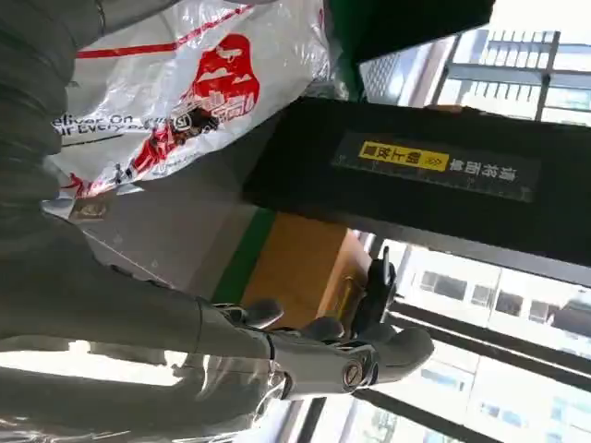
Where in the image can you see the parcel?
[186, 84]

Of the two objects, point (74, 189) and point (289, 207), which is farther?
point (289, 207)

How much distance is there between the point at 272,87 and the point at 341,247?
0.275 meters

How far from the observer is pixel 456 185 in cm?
39.0

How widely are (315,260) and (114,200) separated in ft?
0.990

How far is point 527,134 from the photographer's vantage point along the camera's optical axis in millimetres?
387

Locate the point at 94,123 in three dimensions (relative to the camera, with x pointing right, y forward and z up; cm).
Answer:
(-11.0, 22.8, 5.4)

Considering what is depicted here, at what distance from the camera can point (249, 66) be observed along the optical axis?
1.057 feet

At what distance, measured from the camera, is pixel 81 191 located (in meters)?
0.249

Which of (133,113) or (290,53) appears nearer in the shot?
(133,113)

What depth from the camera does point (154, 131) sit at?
259 millimetres

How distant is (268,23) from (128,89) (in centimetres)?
14.2

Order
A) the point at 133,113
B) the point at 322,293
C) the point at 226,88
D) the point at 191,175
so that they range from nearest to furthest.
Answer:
the point at 133,113
the point at 226,88
the point at 191,175
the point at 322,293

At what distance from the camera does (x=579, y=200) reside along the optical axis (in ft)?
1.107

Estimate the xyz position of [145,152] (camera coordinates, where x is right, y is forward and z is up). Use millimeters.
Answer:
(-96, 265, 44)

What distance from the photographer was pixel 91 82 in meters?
0.215

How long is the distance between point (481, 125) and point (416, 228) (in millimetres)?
138

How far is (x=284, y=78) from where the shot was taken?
1.218 feet
